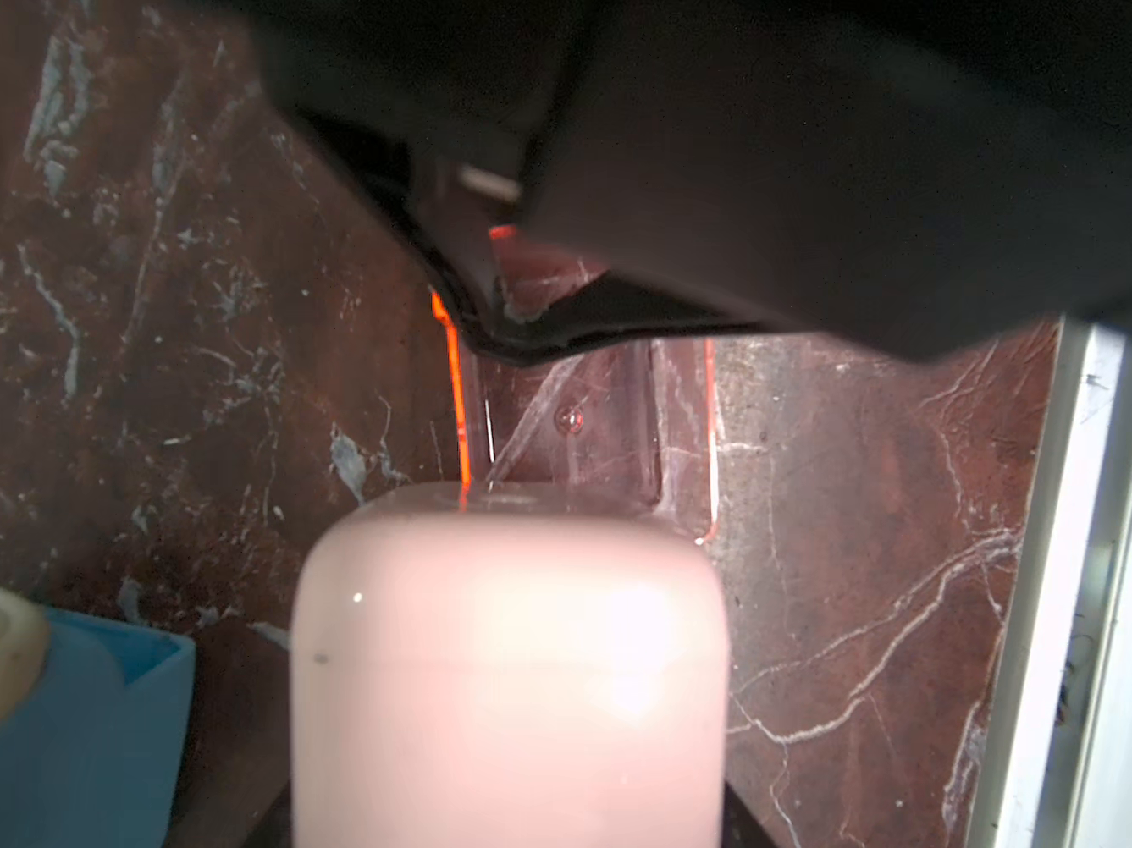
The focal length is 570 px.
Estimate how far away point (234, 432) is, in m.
0.143
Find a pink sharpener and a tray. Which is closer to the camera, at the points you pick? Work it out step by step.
Pink sharpener: at (509, 691), depth ~ 6.1 cm
Tray: at (589, 420), depth ~ 14.2 cm
Depths: 6.1 < 14.2
Closer: pink sharpener
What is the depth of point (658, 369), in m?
0.142
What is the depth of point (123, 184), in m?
0.142
